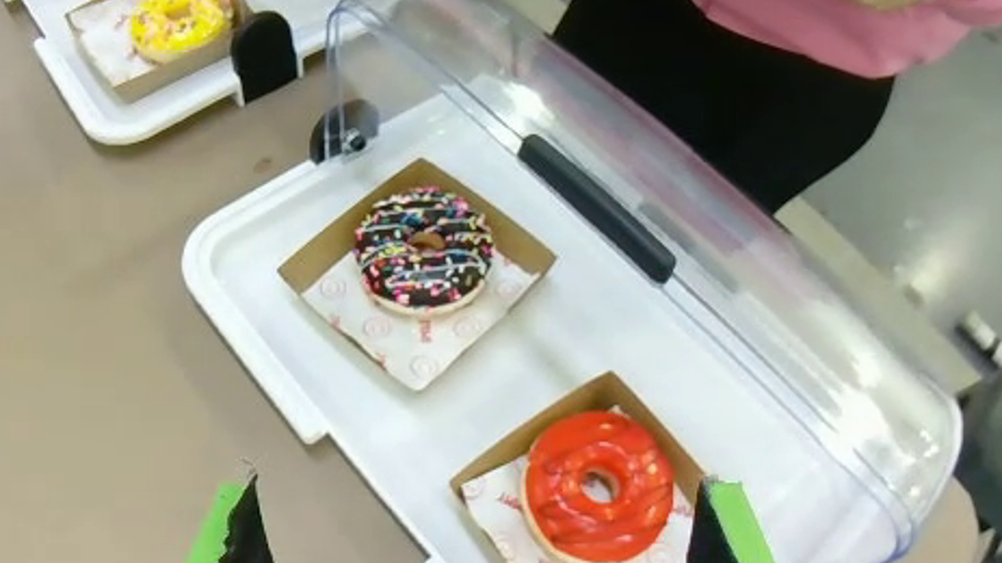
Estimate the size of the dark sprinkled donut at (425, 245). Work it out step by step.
True size: about 9.0 cm
Edge pixels: (362, 269), (491, 232)
Apparent size = sqrt((491 - 362)^2 + (269 - 232)^2) = 134 px
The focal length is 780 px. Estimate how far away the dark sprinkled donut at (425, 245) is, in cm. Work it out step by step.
Depth = focal length * true size / apparent size = 780 * 9.0 / 134 = 52.4 cm
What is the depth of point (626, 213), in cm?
34.1
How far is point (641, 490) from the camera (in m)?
0.440
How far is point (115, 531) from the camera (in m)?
0.435
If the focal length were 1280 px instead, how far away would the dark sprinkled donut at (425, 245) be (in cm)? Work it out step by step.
Depth = focal length * true size / apparent size = 1280 * 9.0 / 134 = 86.0 cm
